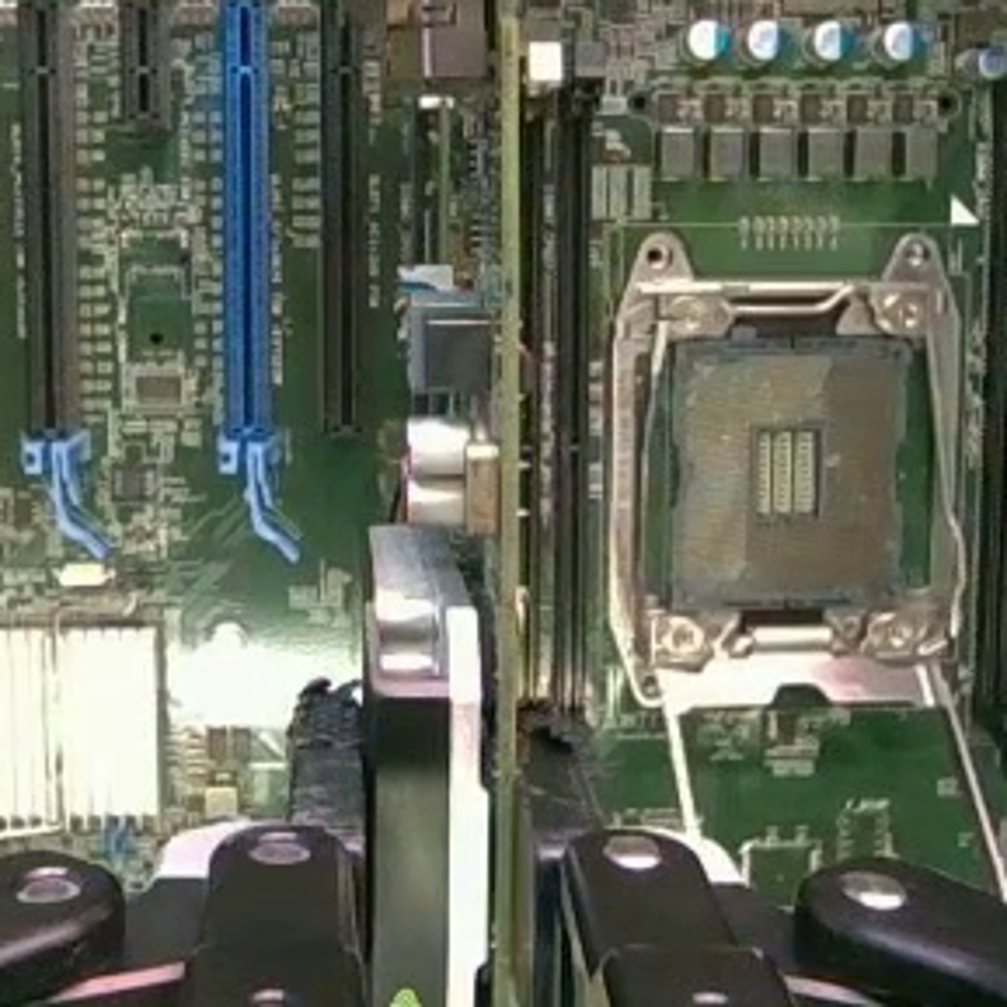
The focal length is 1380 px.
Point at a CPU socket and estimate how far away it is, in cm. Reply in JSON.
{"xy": [778, 409], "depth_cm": 29.5}
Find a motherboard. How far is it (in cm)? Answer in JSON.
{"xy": [113, 280], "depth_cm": 28.9}
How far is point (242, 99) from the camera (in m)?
0.283
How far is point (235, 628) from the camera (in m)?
0.296
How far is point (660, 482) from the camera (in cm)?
29.6
